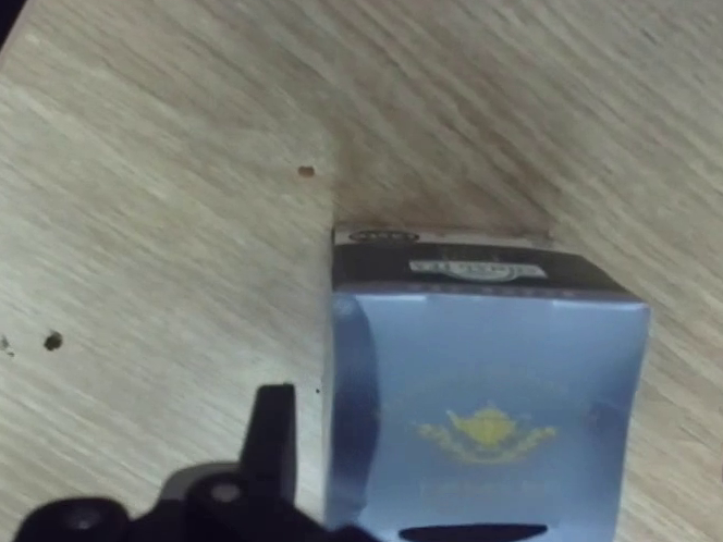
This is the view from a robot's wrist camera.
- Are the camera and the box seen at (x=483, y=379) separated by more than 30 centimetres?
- No
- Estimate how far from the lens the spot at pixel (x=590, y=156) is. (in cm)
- Roughly 22.6 centimetres
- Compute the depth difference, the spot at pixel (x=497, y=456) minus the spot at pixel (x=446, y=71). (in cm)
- Roughly -6.7 centimetres
